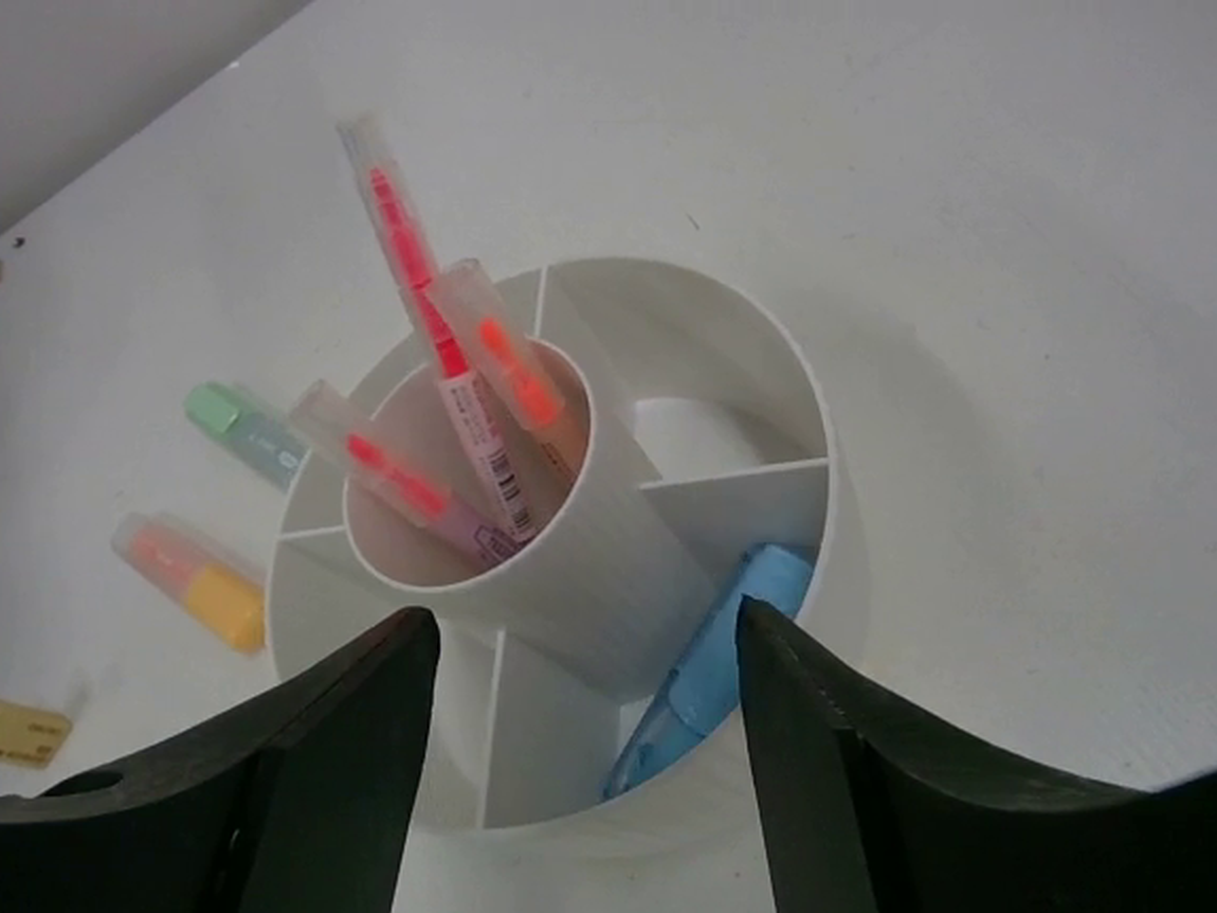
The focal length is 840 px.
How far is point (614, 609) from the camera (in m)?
0.191
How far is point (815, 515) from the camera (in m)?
0.188
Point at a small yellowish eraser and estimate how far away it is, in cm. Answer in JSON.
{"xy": [11, 731], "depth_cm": 34.0}
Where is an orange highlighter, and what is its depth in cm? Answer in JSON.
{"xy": [464, 295], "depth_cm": 17.6}
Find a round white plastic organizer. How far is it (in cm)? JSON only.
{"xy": [693, 380], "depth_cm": 25.9}
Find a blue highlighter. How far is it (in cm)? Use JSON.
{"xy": [699, 693], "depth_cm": 20.2}
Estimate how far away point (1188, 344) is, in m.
0.247
